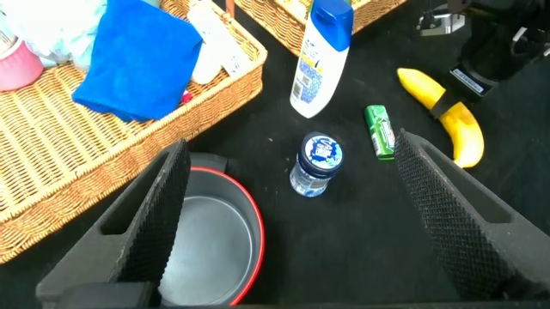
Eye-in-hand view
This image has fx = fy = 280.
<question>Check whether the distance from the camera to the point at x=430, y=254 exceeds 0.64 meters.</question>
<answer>No.</answer>
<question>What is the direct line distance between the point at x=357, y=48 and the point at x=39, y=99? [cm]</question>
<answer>~50.2 centimeters</answer>
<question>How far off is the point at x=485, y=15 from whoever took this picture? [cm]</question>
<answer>It's roughly 29.7 centimeters from the lens.</answer>
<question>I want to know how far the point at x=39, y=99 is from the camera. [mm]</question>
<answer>The camera is 381 millimeters from the point at x=39, y=99.</answer>
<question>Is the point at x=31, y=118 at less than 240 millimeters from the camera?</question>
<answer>No.</answer>
